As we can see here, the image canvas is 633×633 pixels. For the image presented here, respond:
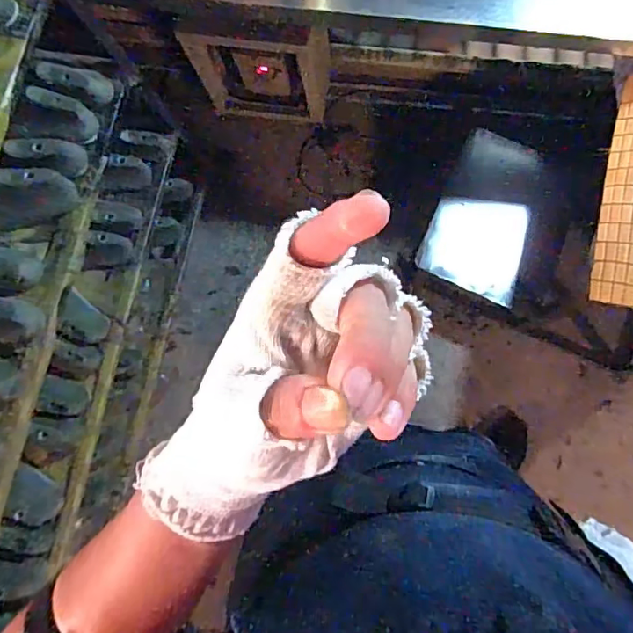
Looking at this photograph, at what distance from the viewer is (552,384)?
4.433 feet

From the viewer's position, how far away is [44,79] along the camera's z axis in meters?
0.806

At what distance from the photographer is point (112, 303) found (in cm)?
113.3

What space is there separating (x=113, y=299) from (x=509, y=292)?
33.44 inches

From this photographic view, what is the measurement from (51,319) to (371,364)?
79.6 cm

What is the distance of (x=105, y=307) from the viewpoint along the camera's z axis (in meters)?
1.125

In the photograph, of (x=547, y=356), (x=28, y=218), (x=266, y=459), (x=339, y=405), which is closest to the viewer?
(x=339, y=405)

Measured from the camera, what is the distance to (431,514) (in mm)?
380

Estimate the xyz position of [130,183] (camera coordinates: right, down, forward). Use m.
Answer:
(-0.363, -0.268, 1.073)

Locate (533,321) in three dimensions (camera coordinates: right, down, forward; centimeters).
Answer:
(57.4, 1.0, 137.2)

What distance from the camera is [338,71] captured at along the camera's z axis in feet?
3.970

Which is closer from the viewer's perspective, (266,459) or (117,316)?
(266,459)

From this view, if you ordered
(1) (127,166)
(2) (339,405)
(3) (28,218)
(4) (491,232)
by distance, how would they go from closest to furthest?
(2) (339,405), (3) (28,218), (1) (127,166), (4) (491,232)

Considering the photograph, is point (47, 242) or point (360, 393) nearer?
point (360, 393)

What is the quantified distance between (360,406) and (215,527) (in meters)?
0.142

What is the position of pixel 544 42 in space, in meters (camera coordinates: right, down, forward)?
(0.559, -0.670, 1.187)

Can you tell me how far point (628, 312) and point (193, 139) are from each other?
44.19 inches

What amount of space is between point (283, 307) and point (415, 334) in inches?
2.27

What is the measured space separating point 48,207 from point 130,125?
9.83 inches

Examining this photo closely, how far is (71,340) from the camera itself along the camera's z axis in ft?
3.303

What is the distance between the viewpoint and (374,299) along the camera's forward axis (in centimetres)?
21.7

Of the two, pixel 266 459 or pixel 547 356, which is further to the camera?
pixel 547 356

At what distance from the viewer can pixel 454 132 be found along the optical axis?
4.408ft
